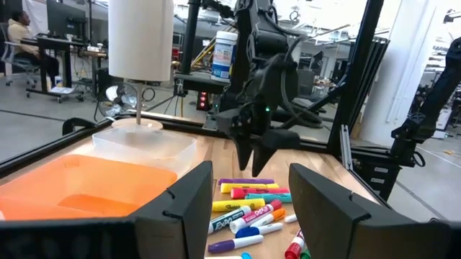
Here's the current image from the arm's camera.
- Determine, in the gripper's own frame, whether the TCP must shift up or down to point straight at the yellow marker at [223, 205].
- down
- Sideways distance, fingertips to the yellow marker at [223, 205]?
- left: 2.5 centimetres
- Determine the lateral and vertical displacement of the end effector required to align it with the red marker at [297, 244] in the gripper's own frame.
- right: 7.4 centimetres and down: 18.8 centimetres
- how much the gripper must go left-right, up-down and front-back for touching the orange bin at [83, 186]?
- left: 25.7 centimetres, down: 16.1 centimetres and forward: 23.1 centimetres
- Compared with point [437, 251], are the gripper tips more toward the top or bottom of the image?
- top
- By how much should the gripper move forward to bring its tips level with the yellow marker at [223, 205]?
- 21.2 centimetres
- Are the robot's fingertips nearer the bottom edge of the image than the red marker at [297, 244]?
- no
